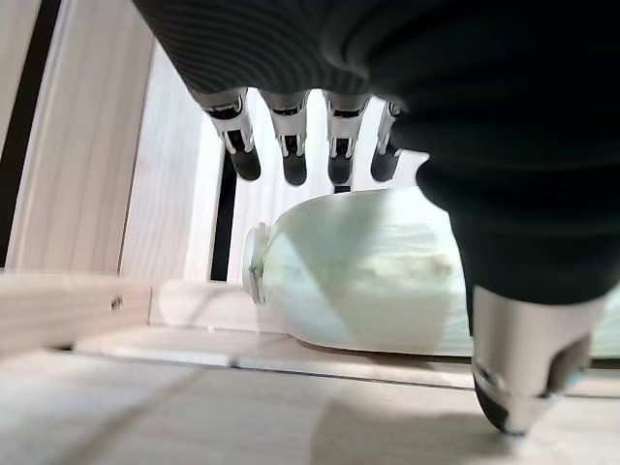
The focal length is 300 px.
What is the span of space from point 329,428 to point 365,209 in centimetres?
6.3

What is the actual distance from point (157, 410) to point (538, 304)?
79 mm

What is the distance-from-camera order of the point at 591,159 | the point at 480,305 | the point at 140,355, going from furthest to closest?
1. the point at 140,355
2. the point at 480,305
3. the point at 591,159

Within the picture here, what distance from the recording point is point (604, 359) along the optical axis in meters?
0.104

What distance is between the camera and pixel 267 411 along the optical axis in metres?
0.070

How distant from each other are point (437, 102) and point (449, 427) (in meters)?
0.066

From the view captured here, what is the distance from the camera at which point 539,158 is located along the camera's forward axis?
4.2cm

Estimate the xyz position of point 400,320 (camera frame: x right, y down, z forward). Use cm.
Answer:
(2.5, 2.0, 8.9)

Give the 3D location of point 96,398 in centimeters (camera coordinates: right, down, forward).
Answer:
(-5.1, 3.5, 7.2)

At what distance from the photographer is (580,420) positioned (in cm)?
7.2

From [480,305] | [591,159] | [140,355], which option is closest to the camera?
[591,159]

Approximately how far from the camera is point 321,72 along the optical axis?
70mm

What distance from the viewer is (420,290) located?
8.6cm

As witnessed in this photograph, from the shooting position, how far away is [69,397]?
2.84 inches

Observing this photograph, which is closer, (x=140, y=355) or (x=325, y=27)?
(x=325, y=27)

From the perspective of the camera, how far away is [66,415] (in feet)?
0.211

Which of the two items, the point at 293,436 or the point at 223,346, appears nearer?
the point at 293,436

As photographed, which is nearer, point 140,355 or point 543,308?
point 543,308

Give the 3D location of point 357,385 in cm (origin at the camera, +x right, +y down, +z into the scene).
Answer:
(1.2, 3.7, 8.5)

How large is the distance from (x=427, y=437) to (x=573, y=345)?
3.2cm

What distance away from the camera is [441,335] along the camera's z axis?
9.4 centimetres

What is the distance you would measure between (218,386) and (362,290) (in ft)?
0.154

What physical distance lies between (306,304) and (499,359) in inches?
2.10
